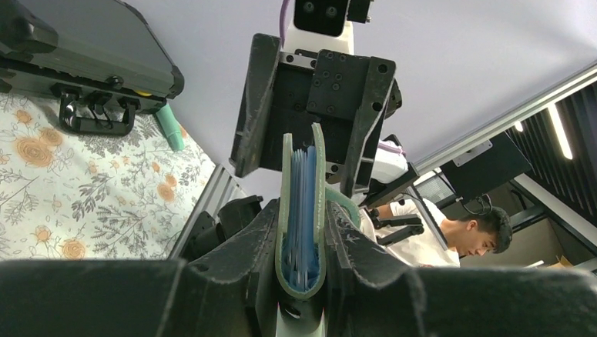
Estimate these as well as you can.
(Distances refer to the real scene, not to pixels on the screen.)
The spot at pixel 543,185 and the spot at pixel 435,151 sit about 182 in from each other.
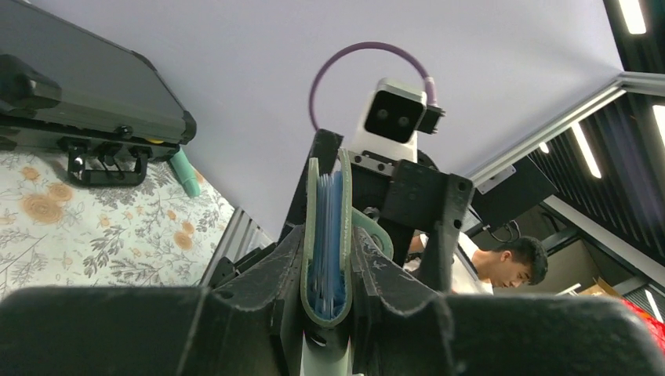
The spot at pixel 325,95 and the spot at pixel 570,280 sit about 198 in from each other.
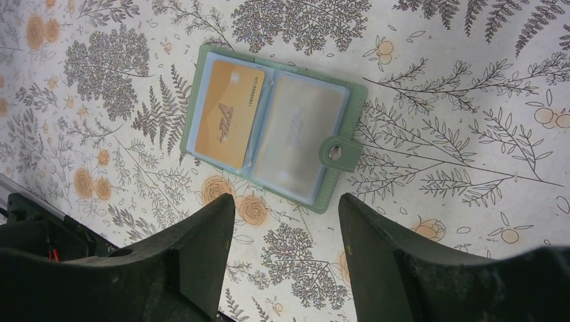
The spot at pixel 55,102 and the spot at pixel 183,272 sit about 17 in from each other.
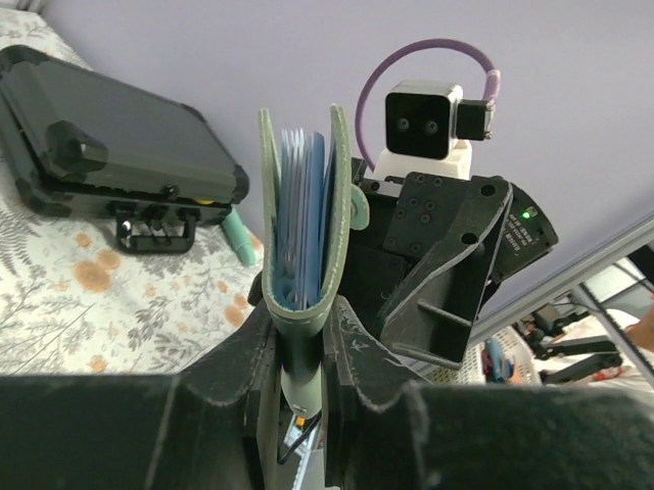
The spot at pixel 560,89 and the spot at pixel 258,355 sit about 30 in from each other.
